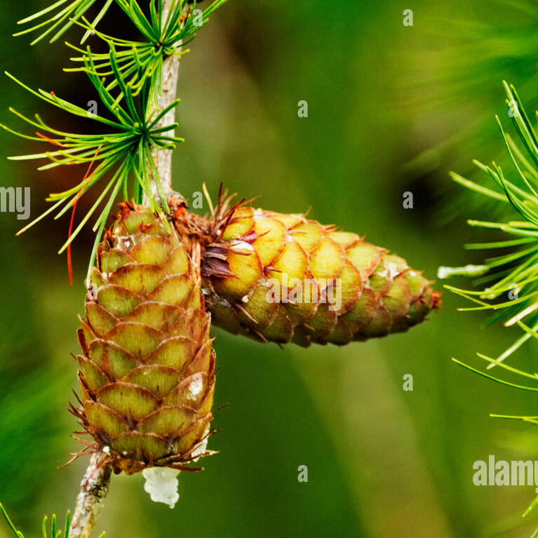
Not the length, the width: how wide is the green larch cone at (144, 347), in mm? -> 16 millimetres
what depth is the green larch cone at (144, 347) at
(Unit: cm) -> 17.3 centimetres
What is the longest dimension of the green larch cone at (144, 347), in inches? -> 1.3 inches
